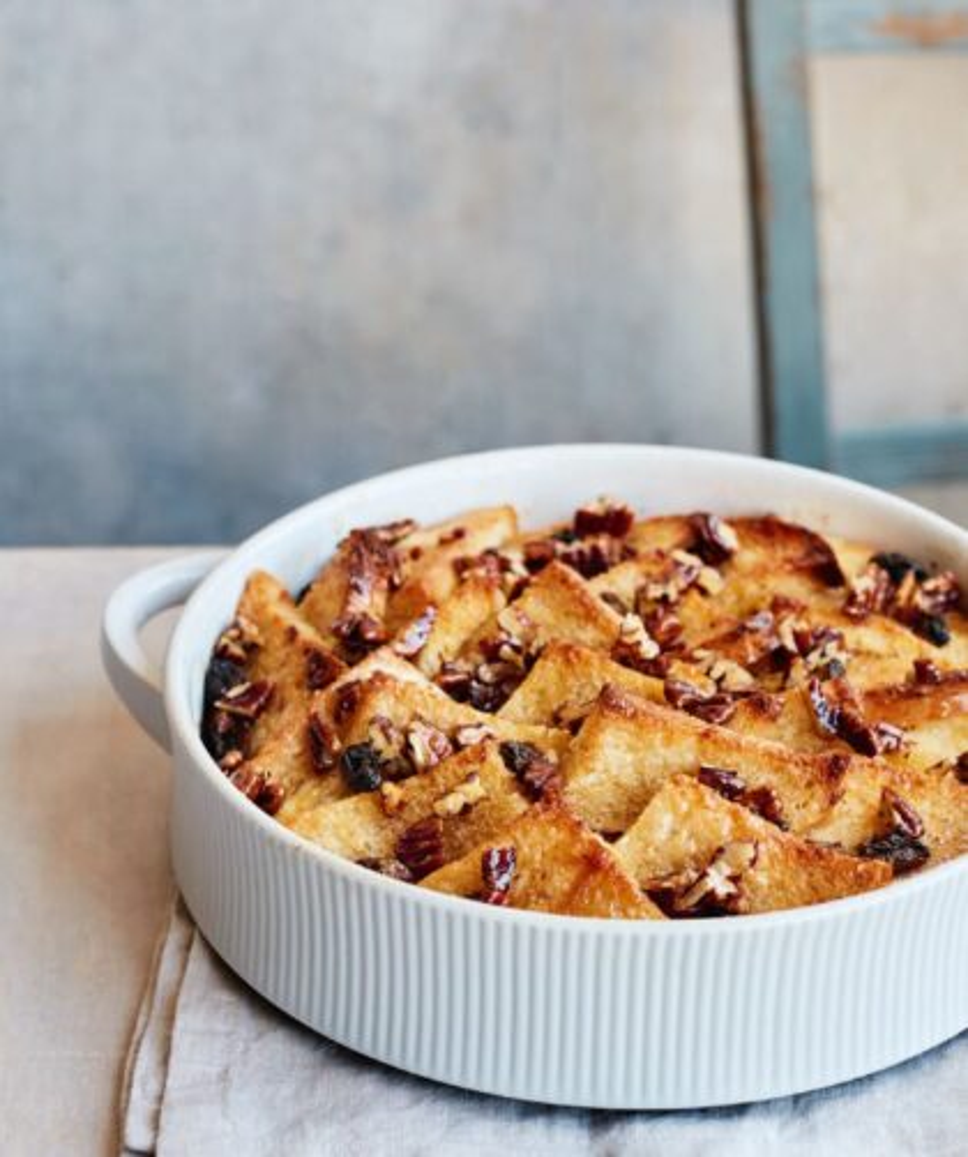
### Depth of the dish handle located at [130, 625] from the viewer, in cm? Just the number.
85

